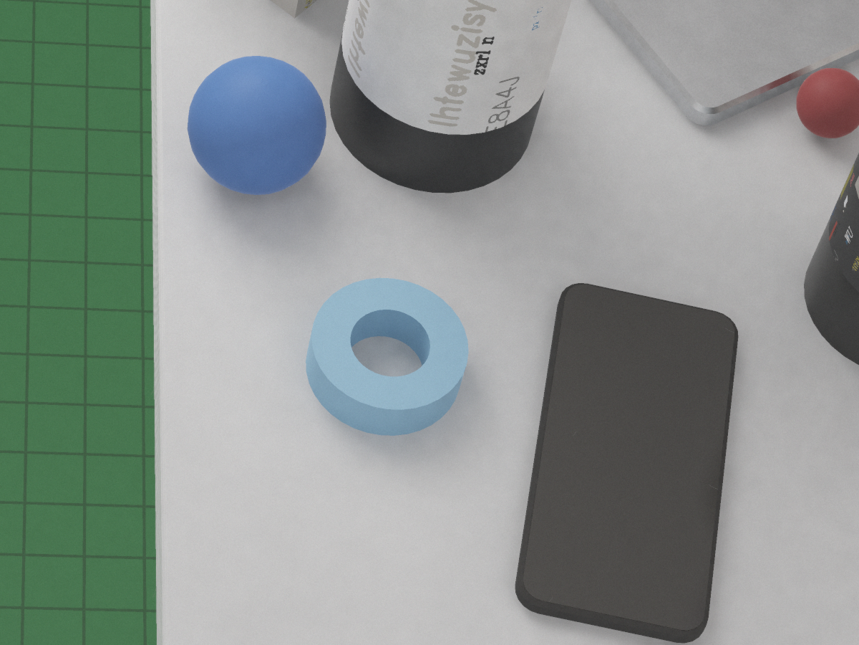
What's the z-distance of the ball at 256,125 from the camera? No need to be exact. 1196 mm
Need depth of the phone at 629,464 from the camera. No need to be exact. 1183 mm
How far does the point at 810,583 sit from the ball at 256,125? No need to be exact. 285 mm
